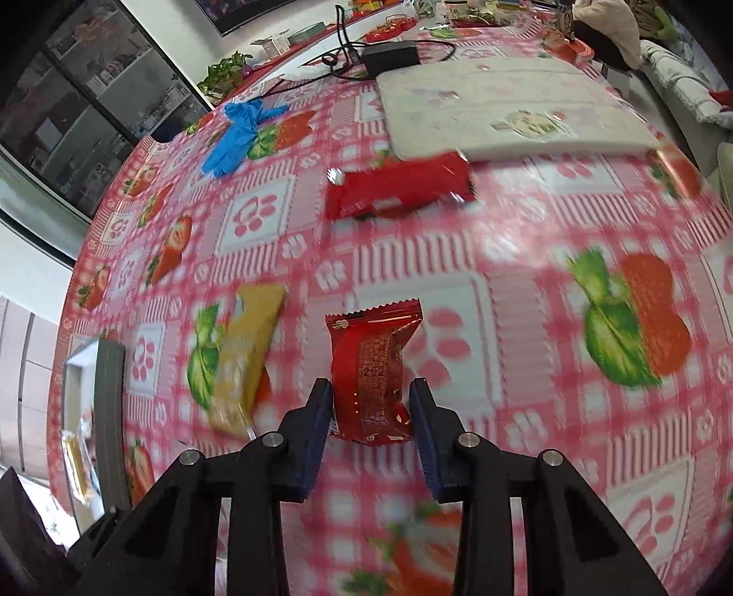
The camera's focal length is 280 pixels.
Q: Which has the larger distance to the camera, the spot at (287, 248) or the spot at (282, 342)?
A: The spot at (287, 248).
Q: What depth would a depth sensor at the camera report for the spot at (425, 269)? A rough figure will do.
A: About 6 inches.
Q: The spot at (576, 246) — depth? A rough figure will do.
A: About 5 inches.
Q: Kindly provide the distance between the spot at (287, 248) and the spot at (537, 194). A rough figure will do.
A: About 7 inches.
